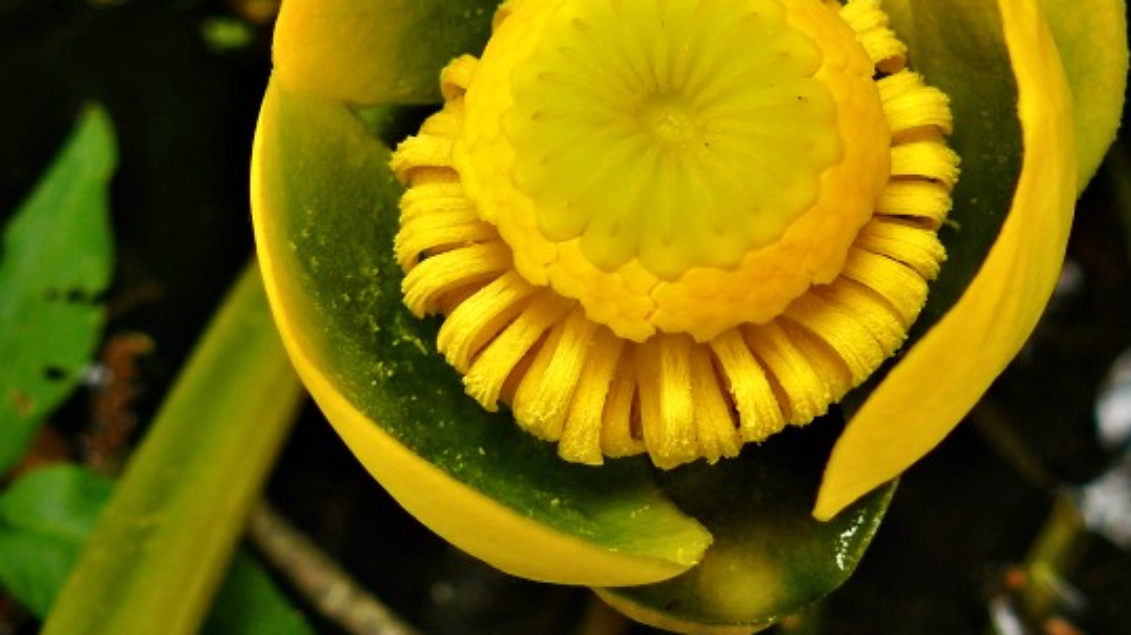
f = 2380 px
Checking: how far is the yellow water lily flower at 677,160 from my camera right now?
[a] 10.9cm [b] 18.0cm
a
